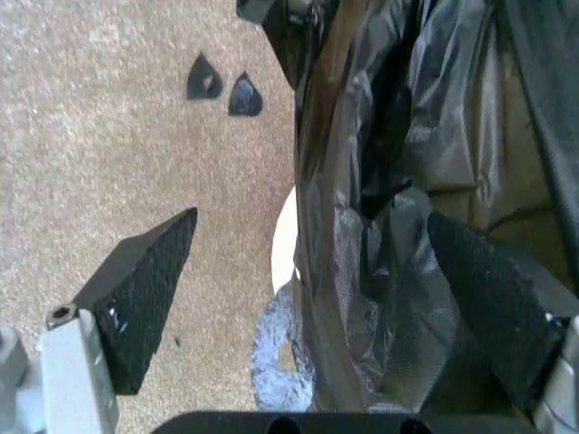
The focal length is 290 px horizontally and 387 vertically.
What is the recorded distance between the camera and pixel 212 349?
34.4 centimetres

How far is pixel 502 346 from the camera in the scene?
0.085 m

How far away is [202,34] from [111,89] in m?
0.126

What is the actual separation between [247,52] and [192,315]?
0.271 metres

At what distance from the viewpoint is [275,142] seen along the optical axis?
40.2cm

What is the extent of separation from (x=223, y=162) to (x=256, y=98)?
0.083m

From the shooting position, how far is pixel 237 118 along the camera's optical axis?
39.1 centimetres

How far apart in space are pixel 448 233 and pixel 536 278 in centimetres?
3.0

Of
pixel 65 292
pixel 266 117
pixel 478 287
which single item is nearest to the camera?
pixel 478 287

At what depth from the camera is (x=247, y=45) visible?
40.5 centimetres

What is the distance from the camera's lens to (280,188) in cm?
39.6

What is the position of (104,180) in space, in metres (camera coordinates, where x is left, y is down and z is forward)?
(0.216, -0.034, 0.341)

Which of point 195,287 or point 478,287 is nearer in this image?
point 478,287

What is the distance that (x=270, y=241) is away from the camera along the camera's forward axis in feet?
1.258

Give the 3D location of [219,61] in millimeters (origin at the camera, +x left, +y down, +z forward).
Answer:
(93, -160, 392)

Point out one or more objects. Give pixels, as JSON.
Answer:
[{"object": "bag", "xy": [389, 227]}]

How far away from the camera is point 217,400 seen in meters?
0.336

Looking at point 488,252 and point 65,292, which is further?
point 65,292
